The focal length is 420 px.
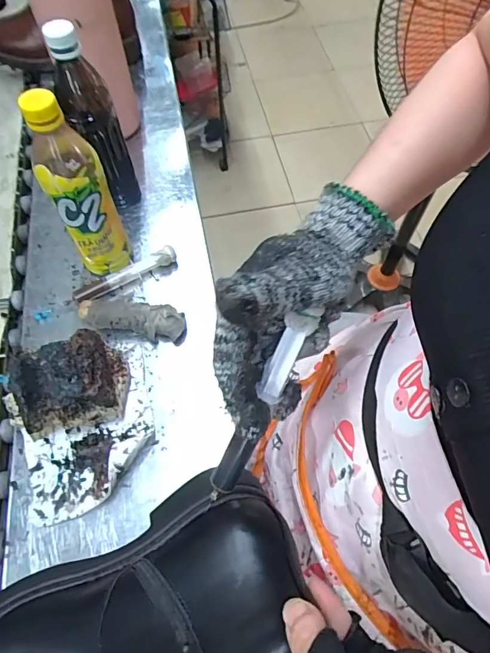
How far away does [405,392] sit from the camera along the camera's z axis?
0.840 feet

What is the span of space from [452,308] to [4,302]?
1.772 feet

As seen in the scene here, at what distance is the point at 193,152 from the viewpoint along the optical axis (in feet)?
5.076

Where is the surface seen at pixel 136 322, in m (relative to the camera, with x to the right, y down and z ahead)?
(-0.121, -0.005, 0.467)

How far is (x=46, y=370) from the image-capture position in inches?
15.14

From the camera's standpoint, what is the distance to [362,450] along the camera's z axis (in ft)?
0.952

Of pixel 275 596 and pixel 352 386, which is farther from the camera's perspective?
pixel 352 386

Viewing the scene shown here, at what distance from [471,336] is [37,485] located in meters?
0.399

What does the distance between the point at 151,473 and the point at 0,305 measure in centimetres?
31.1

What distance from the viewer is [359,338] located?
0.361 meters

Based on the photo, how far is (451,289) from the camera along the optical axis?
0.183 meters

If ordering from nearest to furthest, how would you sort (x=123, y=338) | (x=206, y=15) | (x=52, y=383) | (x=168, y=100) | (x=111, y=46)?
1. (x=52, y=383)
2. (x=123, y=338)
3. (x=111, y=46)
4. (x=168, y=100)
5. (x=206, y=15)

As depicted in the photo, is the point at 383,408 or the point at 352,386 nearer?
the point at 383,408

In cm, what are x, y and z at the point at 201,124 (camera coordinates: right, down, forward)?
(-16.3, -76.0, 156.6)

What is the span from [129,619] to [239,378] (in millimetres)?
163

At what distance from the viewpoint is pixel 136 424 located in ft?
1.406

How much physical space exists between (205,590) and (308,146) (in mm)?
1727

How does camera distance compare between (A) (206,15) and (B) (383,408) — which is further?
(A) (206,15)

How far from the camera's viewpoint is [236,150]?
1640 mm

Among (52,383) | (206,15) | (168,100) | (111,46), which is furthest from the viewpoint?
(206,15)

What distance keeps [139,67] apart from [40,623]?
2.581 feet

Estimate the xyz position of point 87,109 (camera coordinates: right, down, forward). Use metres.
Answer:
(-0.182, -0.252, 0.483)

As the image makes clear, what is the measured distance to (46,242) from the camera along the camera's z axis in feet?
1.811
